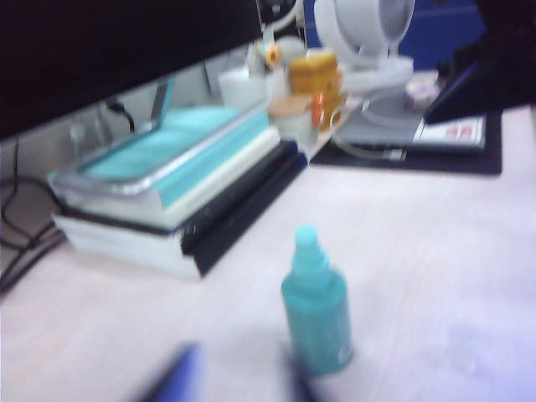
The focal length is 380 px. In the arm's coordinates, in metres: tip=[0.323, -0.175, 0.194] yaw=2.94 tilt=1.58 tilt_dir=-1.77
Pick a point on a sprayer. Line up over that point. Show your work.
Sprayer: at (317, 306)
Where the gripper would land: below the picture
Error right in the picture ≈ 0.012 m
Error up in the picture ≈ 0.123 m
Picture right, in the arm's axes = (cos(yaw), sin(yaw)) = (cos(2.94), sin(2.94)) = (-0.980, 0.200)
Picture up, in the arm's axes = (-sin(yaw), cos(yaw)) = (-0.200, -0.980)
Move = error right × picture right + error up × picture up = 0.012 × (-0.980, 0.200) + 0.123 × (-0.200, -0.980) = (-0.036, -0.118) m
Target = tip + move = (0.323, -0.175) + (-0.036, -0.118) = (0.287, -0.293) m
Length of the move = √((-0.036)² + (-0.118)²) = 0.123 m
Lined up already (within 0.02 m)? 0.123 ≥ 0.02, so no
